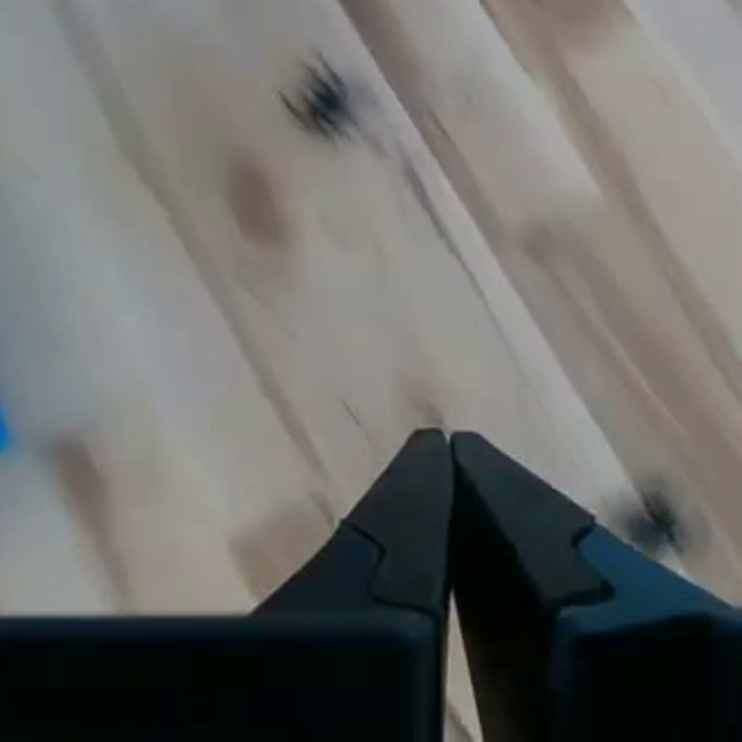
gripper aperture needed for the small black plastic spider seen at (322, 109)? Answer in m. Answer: Somewhere near 0.027 m.
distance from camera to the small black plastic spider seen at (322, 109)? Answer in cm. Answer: 27.4 cm from the camera.
